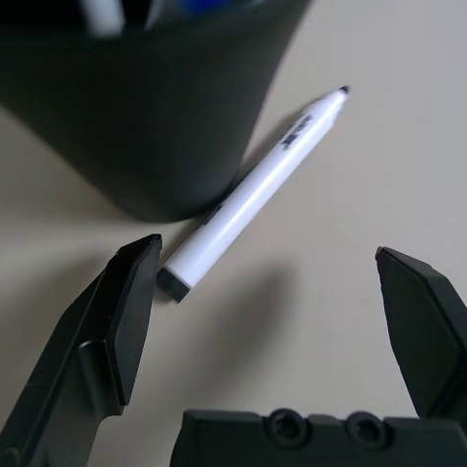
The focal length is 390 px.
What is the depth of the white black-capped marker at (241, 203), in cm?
17.1
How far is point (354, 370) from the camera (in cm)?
15.5
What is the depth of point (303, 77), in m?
0.175
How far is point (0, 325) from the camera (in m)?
0.153
